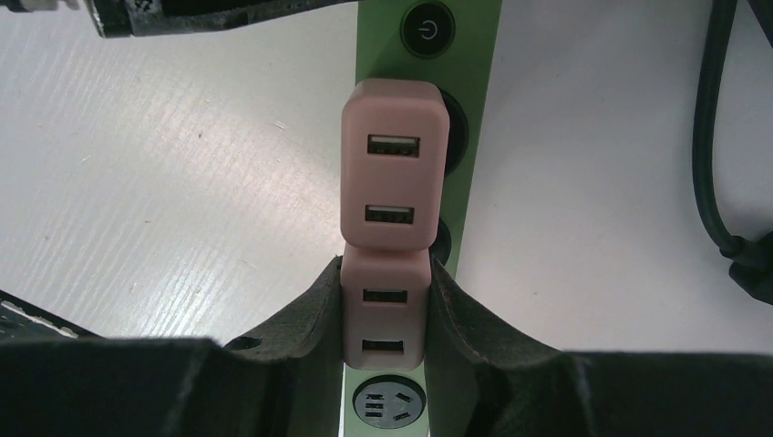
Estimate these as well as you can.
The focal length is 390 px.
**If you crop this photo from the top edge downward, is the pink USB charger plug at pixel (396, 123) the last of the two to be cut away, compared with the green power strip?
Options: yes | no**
yes

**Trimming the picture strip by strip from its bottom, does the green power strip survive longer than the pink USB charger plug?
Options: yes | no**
yes

